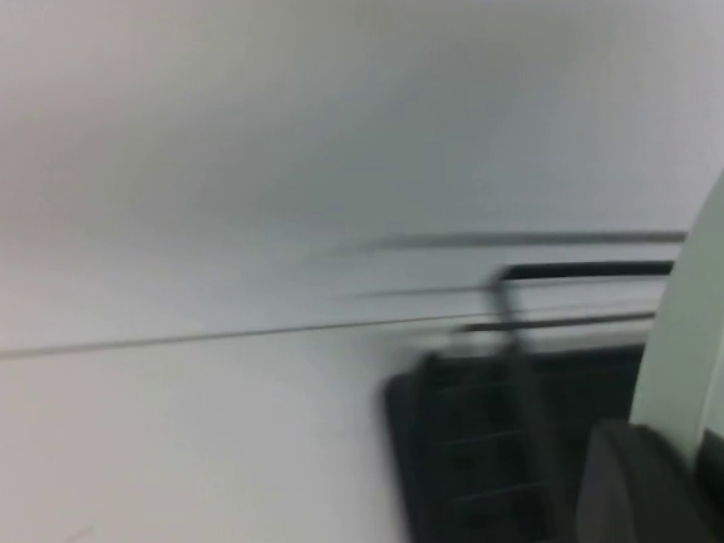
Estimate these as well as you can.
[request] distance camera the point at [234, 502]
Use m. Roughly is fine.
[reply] 0.38 m
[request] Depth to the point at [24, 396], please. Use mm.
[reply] 373 mm
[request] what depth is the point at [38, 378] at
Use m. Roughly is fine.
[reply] 0.38 m
